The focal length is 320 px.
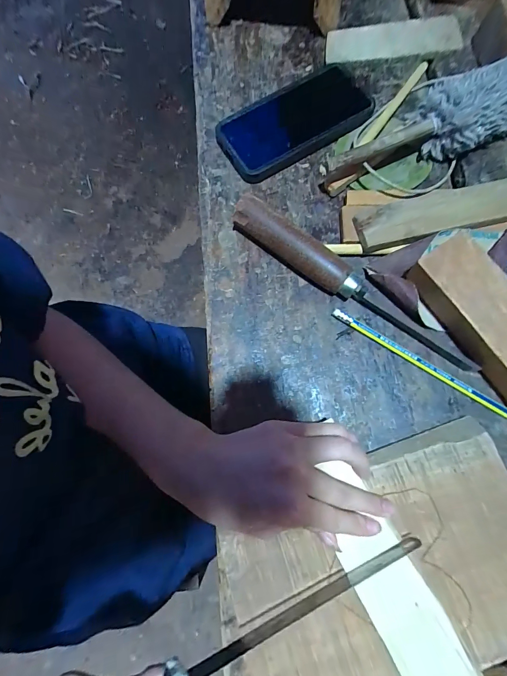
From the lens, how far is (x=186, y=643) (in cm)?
79.4

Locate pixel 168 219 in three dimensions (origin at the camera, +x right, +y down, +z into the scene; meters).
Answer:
(-0.306, -0.426, 1.157)

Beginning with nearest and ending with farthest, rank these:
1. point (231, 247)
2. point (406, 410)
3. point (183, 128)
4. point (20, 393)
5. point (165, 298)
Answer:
point (20, 393) → point (406, 410) → point (231, 247) → point (165, 298) → point (183, 128)

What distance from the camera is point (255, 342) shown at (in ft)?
0.994

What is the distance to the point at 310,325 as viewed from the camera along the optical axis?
0.306m

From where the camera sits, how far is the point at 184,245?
1100 millimetres

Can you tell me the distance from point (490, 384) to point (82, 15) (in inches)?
78.98

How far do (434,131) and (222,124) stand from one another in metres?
0.215

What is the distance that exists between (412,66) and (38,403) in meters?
0.511

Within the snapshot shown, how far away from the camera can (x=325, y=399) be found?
0.288 m

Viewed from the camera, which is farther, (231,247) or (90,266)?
(90,266)

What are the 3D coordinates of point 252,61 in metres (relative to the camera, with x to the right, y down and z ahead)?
(-0.001, -0.332, 0.387)

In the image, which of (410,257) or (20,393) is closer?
(20,393)

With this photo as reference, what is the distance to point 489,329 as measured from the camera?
0.257 metres

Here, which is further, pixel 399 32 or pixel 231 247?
pixel 399 32

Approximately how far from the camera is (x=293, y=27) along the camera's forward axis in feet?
1.289

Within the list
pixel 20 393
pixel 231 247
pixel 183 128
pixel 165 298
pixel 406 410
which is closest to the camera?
pixel 20 393

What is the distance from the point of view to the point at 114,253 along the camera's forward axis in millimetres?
1103

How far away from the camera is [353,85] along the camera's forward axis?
0.350m

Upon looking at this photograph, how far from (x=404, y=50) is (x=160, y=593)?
24.86 inches

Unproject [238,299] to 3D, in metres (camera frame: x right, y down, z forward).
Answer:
(-0.014, -0.037, 0.314)

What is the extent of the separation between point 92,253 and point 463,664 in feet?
4.023

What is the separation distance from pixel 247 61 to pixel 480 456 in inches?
18.94
